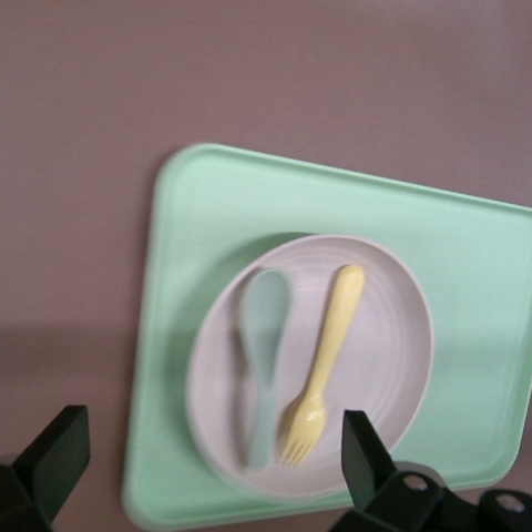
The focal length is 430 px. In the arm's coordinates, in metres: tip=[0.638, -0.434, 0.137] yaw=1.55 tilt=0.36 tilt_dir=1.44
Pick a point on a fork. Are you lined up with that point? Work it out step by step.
Fork: pixel (307, 410)
Where the gripper would land: (161, 344)
Gap right in the image ≈ 0.102 m
Gap up in the image ≈ -0.060 m
Image right, in the arm's axes = (cos(yaw), sin(yaw)) = (cos(1.55), sin(1.55)) = (0.021, 1.000)
Image up, in the arm's axes = (-sin(yaw), cos(yaw)) = (-1.000, 0.021)
Move = gap right × image right + gap up × image up = 0.102 × (0.021, 1.000) + (-0.060) × (-1.000, 0.021) = (0.062, 0.101) m
New position = tip + move = (0.638, -0.434) + (0.062, 0.101) = (0.700, -0.333) m
Length of the move = √(0.062² + 0.101²) = 0.119 m
Lined up (within 0.02 m)? 0.119 ≥ 0.02, so no
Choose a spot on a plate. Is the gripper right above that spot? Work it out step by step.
Plate: pixel (380, 371)
Where the gripper would land: (161, 344)
Gap right in the image ≈ 0.172 m
Gap up in the image ≈ -0.042 m
Image right, in the arm's axes = (cos(yaw), sin(yaw)) = (cos(1.55), sin(1.55)) = (0.021, 1.000)
Image up, in the arm's axes = (-sin(yaw), cos(yaw)) = (-1.000, 0.021)
Move = gap right × image right + gap up × image up = 0.172 × (0.021, 1.000) + (-0.042) × (-1.000, 0.021) = (0.046, 0.171) m
New position = tip + move = (0.638, -0.434) + (0.046, 0.171) = (0.684, -0.263) m
Length of the move = √(0.046² + 0.171²) = 0.177 m
Lined up (within 0.02 m)? 0.177 ≥ 0.02, so no
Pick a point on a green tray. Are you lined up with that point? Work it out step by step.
Green tray: pixel (481, 257)
Where the gripper would land: (161, 344)
Gap right in the image ≈ 0.283 m
Gap up in the image ≈ 0.042 m
Image right, in the arm's axes = (cos(yaw), sin(yaw)) = (cos(1.55), sin(1.55)) = (0.021, 1.000)
Image up, in the arm's axes = (-sin(yaw), cos(yaw)) = (-1.000, 0.021)
Move = gap right × image right + gap up × image up = 0.283 × (0.021, 1.000) + 0.042 × (-1.000, 0.021) = (-0.036, 0.284) m
New position = tip + move = (0.638, -0.434) + (-0.036, 0.284) = (0.602, -0.150) m
Length of the move = √((-0.036)² + 0.284²) = 0.286 m
Lined up (within 0.02 m)? 0.286 ≥ 0.02, so no
